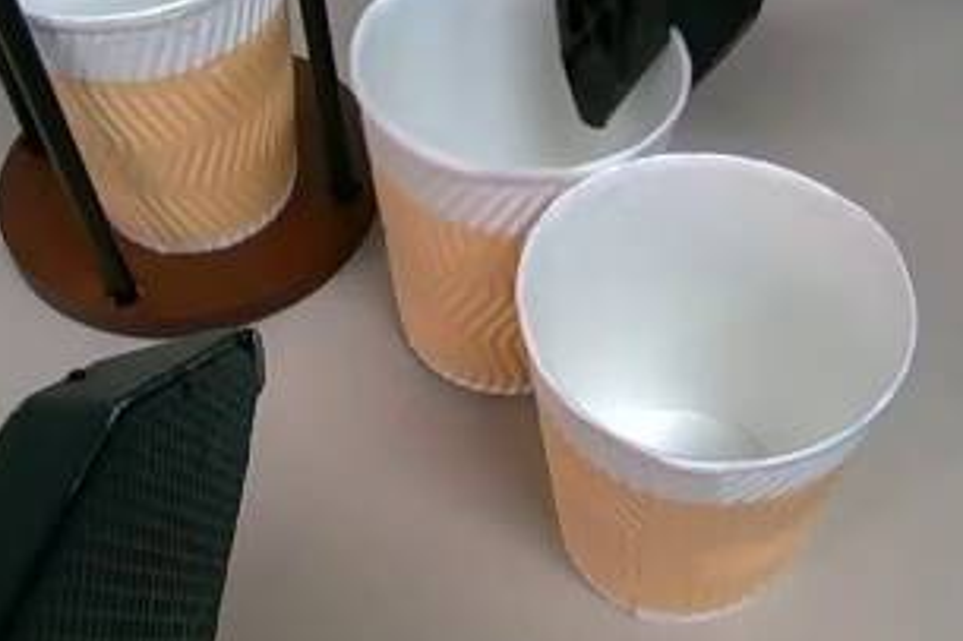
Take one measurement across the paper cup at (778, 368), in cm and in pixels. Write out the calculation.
Actual size: about 6.5 cm
Endpoints: (541, 412), (913, 344)
Apparent size = sqrt((913 - 541)^2 + (412 - 344)^2) = 378 px
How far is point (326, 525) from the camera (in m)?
0.281
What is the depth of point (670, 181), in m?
0.239
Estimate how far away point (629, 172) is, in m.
0.235
